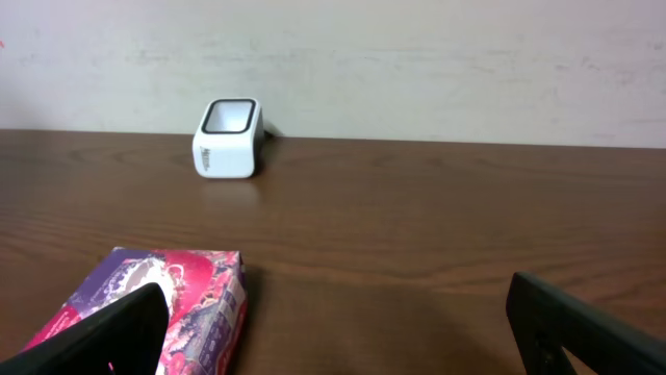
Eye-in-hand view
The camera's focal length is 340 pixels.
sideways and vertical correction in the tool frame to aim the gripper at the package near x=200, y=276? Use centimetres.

9.7 cm to the left, 9.4 cm down

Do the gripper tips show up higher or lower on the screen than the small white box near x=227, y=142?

lower

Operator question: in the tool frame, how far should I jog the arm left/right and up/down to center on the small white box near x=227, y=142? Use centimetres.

14.4 cm to the left, 6.7 cm down

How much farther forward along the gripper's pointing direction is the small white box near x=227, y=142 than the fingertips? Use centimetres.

approximately 37.6 cm

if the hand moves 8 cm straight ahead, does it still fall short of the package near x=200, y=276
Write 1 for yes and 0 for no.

1

